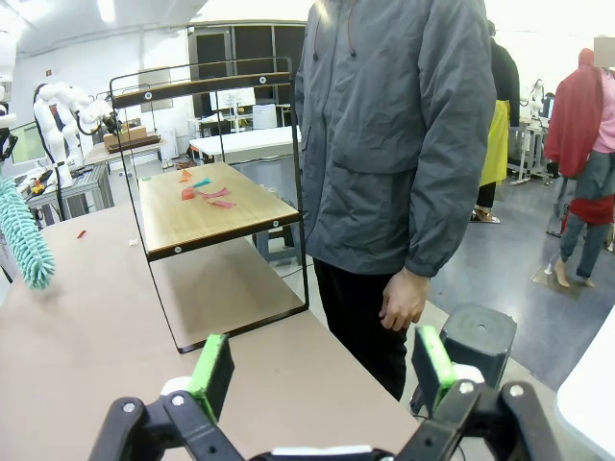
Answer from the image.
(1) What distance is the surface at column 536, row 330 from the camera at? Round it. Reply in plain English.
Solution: The depth is 151 centimetres.
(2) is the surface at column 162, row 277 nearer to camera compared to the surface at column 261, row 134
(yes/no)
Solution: yes
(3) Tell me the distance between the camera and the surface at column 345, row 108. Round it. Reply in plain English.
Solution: 57 centimetres, roughly.
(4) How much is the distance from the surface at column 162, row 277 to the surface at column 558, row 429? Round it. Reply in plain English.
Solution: Approximately 150 centimetres.
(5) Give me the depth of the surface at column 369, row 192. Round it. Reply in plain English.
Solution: About 59 centimetres.
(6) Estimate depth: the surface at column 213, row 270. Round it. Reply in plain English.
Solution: Looks like 65 centimetres.
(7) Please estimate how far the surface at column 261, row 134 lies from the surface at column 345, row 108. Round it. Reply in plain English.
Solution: I'd say 187 centimetres.
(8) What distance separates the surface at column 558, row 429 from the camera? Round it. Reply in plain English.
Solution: The surface at column 558, row 429 sits about 97 centimetres away.
